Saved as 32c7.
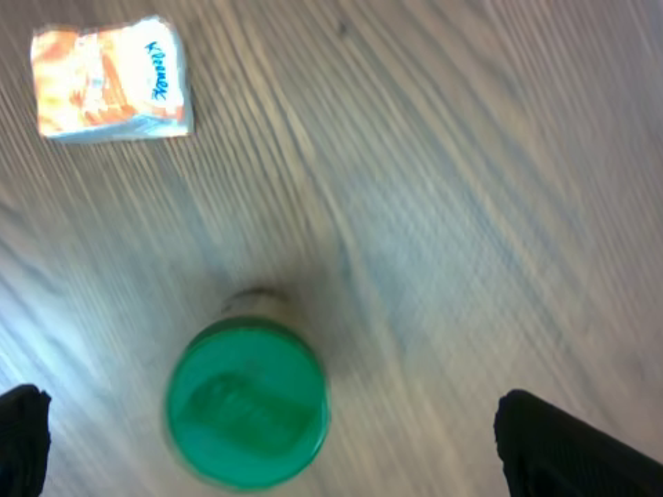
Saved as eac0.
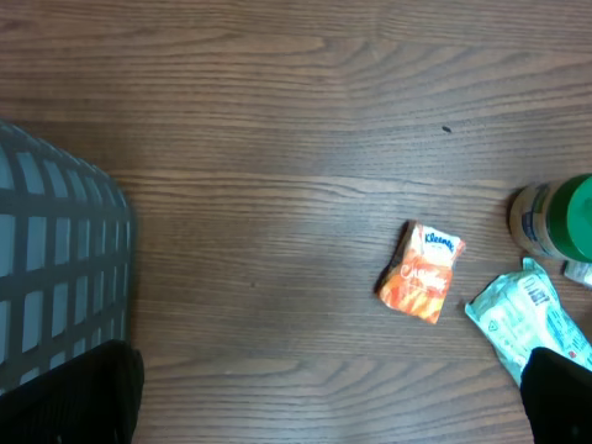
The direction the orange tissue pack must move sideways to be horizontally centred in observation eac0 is left.
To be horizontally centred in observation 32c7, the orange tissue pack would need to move right.
